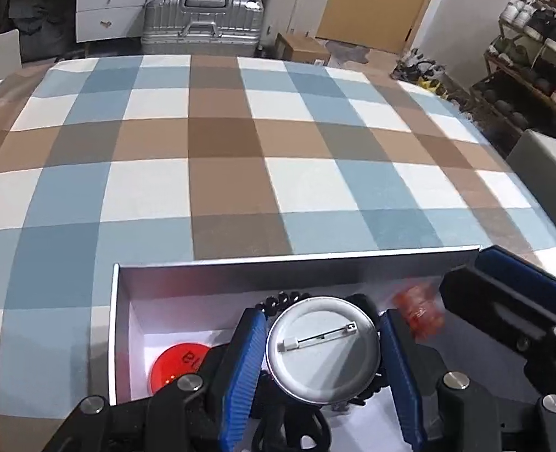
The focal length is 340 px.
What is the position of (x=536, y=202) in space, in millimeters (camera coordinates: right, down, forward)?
(332, -33, 344)

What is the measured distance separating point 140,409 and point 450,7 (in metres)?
2.516

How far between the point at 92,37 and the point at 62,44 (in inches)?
7.55

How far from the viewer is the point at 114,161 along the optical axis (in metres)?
0.247

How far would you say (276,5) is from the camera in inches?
50.59

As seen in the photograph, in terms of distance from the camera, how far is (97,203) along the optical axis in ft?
0.710

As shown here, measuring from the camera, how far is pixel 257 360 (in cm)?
10.2

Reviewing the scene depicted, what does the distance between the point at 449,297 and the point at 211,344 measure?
117mm

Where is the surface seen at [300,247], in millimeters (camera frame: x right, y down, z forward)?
(15, 15, 225)

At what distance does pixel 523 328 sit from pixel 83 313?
206 millimetres

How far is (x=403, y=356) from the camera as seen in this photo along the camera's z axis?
3.33 inches

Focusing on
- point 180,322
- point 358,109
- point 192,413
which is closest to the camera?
point 192,413

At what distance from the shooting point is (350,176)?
0.289 metres

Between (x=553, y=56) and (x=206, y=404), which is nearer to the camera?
(x=206, y=404)

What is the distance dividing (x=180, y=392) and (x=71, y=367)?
114 millimetres

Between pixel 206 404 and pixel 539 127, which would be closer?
pixel 206 404

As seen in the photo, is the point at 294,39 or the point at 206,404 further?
the point at 294,39

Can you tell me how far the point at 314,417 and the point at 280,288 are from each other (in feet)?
0.201

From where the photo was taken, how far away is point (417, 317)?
14.3 cm

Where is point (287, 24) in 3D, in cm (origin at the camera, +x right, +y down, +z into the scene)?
(1.8, -93.2, 137.4)

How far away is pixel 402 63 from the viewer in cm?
178.5

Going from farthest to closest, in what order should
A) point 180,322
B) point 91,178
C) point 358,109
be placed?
point 358,109, point 91,178, point 180,322

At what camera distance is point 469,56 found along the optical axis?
1.654 meters
